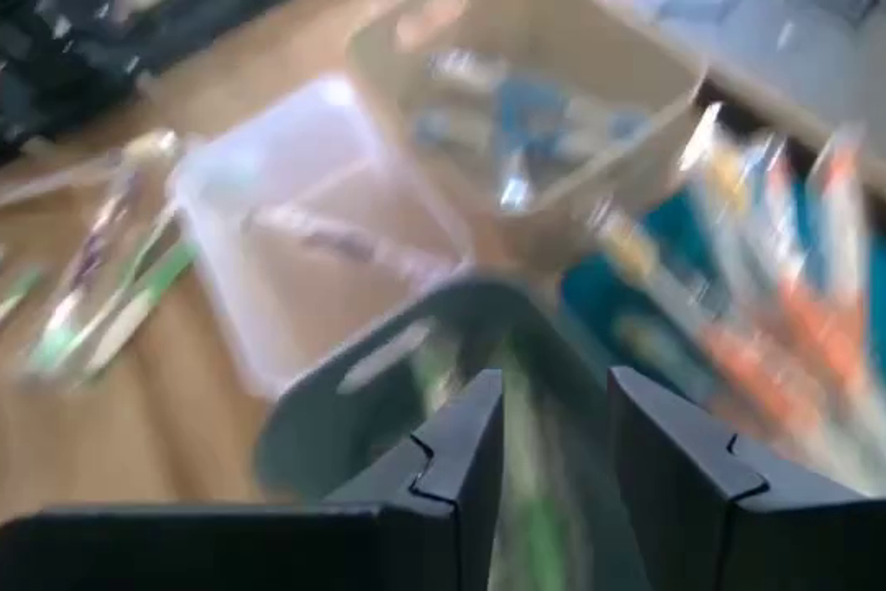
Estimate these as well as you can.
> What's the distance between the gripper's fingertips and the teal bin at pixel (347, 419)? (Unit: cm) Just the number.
18
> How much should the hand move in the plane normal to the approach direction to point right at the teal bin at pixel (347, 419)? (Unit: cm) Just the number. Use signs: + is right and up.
(-9, -9)
